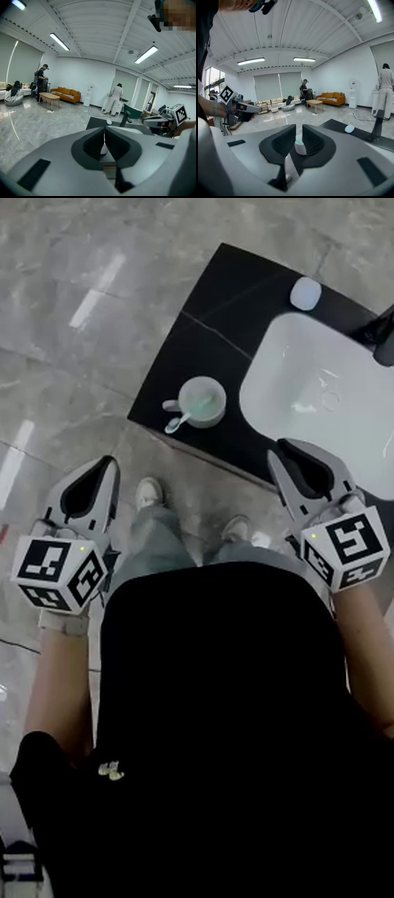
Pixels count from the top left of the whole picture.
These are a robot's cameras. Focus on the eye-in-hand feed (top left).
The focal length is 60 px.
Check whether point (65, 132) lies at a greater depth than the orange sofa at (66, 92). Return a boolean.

False

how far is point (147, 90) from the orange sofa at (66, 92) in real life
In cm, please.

513.7 cm.

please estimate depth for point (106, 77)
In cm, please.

309.9 cm.

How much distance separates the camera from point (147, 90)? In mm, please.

3051 mm.

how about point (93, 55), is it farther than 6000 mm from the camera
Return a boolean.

False

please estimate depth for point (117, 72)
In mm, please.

3087 mm.

